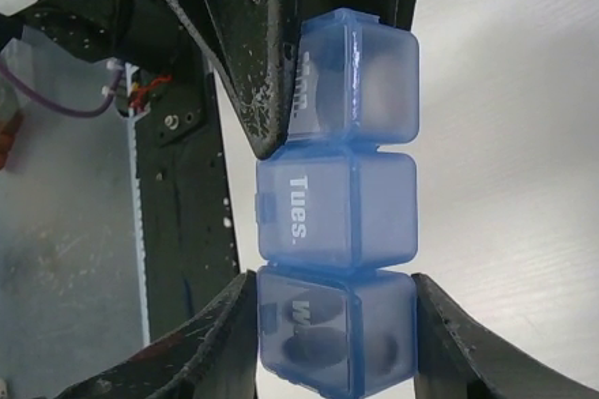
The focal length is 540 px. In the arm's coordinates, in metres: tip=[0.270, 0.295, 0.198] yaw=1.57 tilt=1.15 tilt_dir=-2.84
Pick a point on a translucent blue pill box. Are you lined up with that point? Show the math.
Translucent blue pill box: at (335, 334)
Going straight down, the gripper lands at: (339, 288)
Offset right in the image ≈ 0.017 m
Offset up in the image ≈ -0.011 m
Image right, in the arm's axes = (cos(yaw), sin(yaw)) = (cos(1.57), sin(1.57)) = (0.001, 1.000)
Image up, in the arm's axes = (-sin(yaw), cos(yaw)) = (-1.000, 0.001)
Move = offset right × image right + offset up × image up = 0.017 × (0.001, 1.000) + (-0.011) × (-1.000, 0.001) = (0.011, 0.017) m
Target = tip + move = (0.270, 0.295) + (0.011, 0.017) = (0.281, 0.312) m
Length of the move = √(0.011² + 0.017²) = 0.02025 m
Lined up (within 0.02 m)? 0.02025 ≥ 0.02, so no
